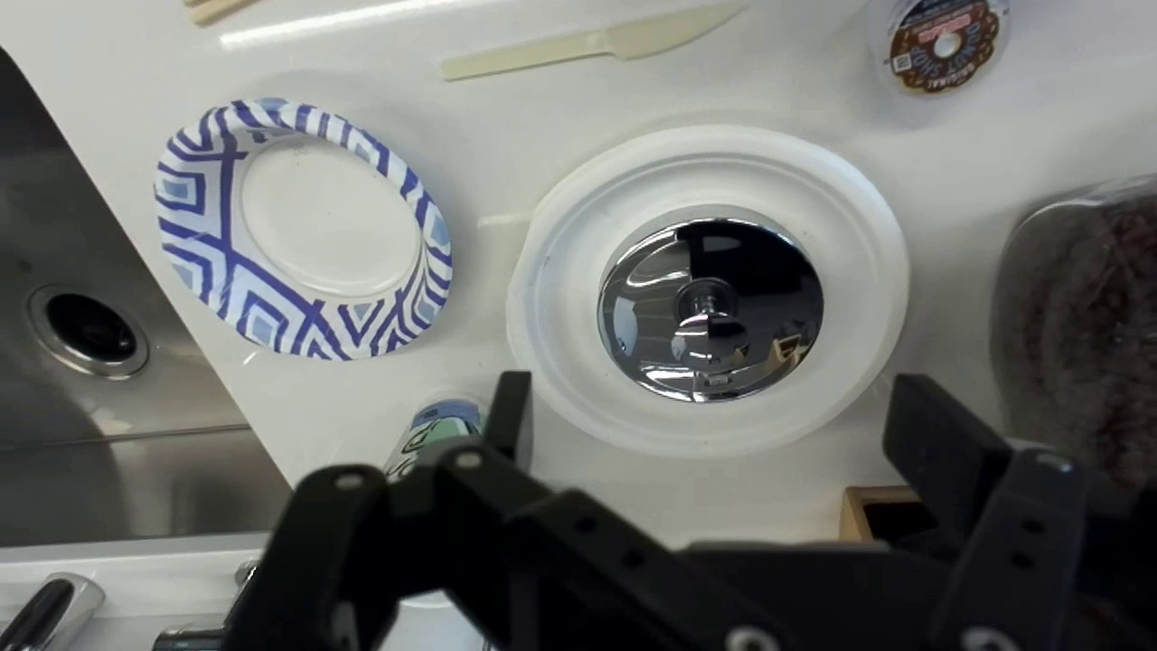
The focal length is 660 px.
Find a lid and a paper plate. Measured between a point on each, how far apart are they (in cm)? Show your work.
Lid: at (712, 295), depth ~ 37.8 cm
Paper plate: at (307, 238), depth ~ 37.9 cm
Gap in the image plane ~ 23.3 cm
Depth gap = 37.9 - 37.8 = 0.1 cm
Straight-line distance = sqrt(gap in the image plane**2 + depth gap**2) = sqrt(23.3**2 + 0.1**2) = 23.3 cm
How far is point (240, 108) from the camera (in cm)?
30.8
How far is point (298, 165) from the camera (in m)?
0.354
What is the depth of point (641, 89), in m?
0.325
